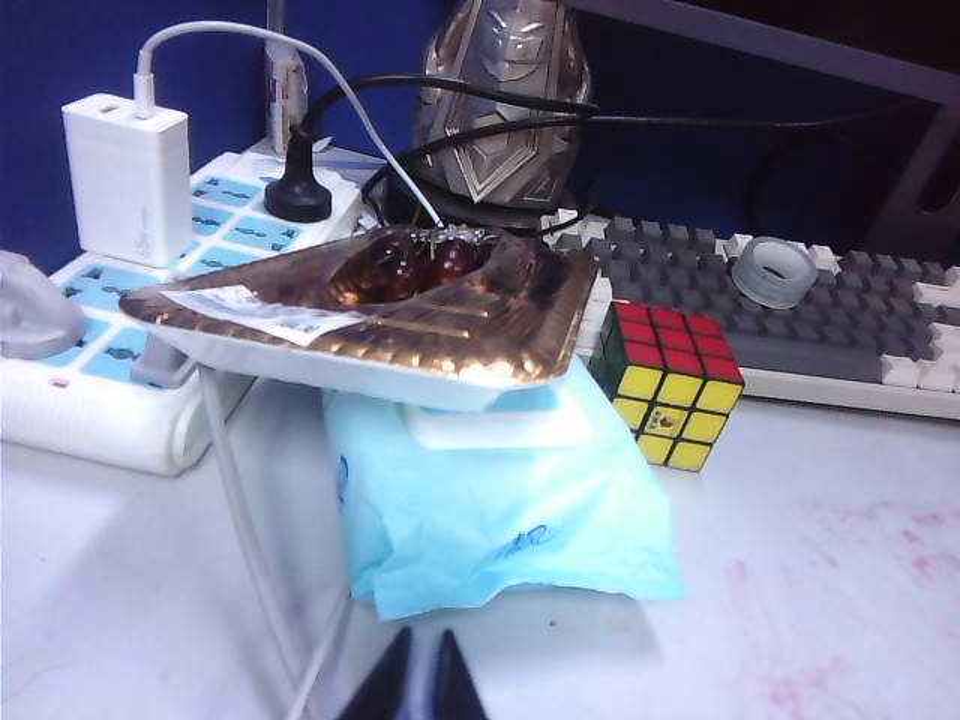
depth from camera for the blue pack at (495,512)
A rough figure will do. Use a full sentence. From the viewpoint of this photo, the blue pack at (495,512) is 229 millimetres away.
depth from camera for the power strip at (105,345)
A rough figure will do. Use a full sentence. From the viewpoint of this photo, the power strip at (105,345) is 280 millimetres away.
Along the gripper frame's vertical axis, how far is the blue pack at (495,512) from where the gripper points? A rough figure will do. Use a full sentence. The gripper's vertical error to the blue pack at (495,512), expressed in its own frame, is 76 millimetres down.
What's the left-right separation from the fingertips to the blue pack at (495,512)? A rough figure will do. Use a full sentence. For the fingers to line up with the blue pack at (495,512), the hand should shift 9 millimetres right.
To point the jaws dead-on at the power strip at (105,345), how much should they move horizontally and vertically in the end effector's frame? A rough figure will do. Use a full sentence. In gripper coordinates, pointing the fingers straight at the power strip at (105,345) calls for a shift of 150 millimetres left and 50 millimetres down.
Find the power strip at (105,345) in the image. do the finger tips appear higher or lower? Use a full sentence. In the image, the finger tips appear lower than the power strip at (105,345).
